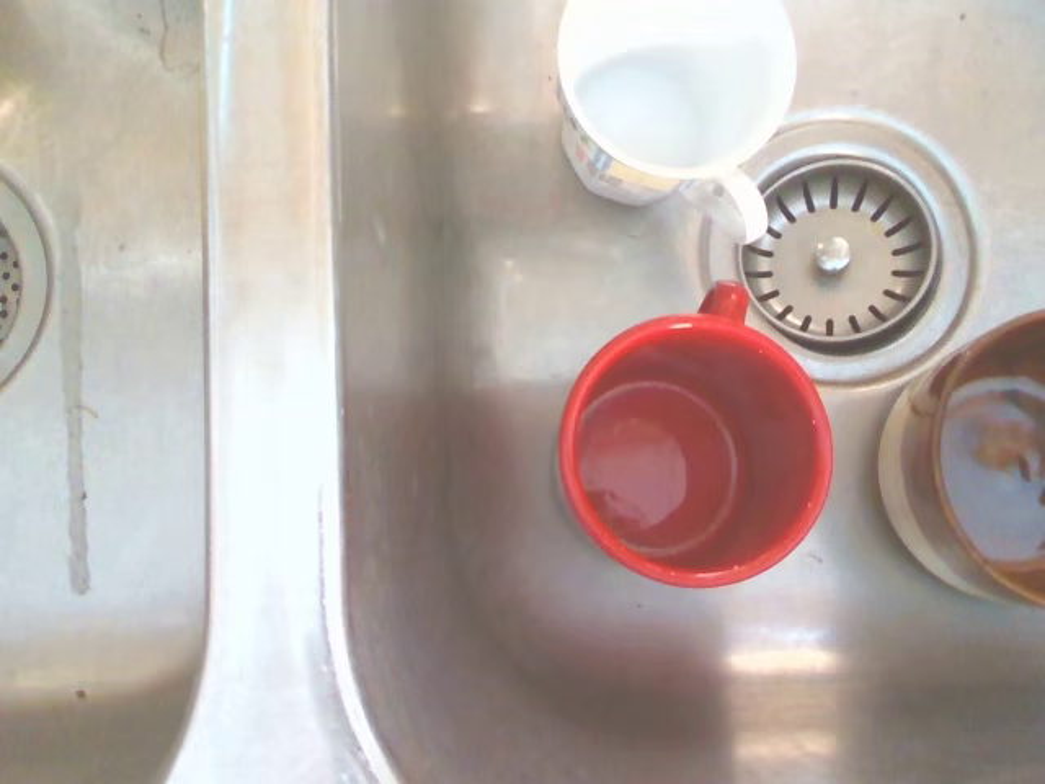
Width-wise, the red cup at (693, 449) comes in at 95 millimeters.
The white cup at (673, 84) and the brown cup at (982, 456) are 210 millimeters apart.
